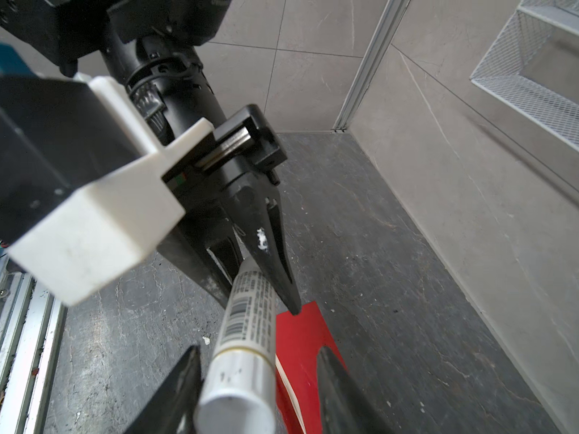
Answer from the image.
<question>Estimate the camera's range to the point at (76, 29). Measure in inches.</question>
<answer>5.1 in</answer>
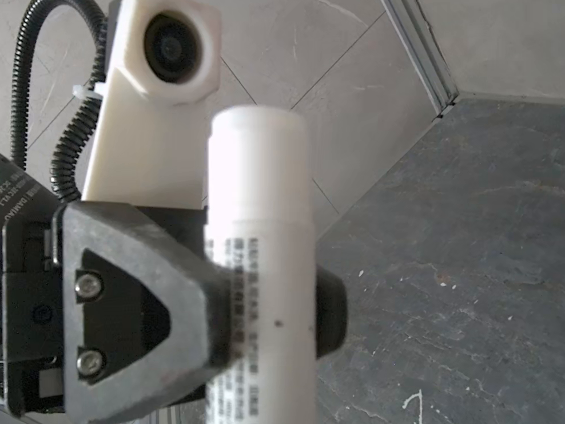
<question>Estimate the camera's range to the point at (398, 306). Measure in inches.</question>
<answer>19.0 in</answer>
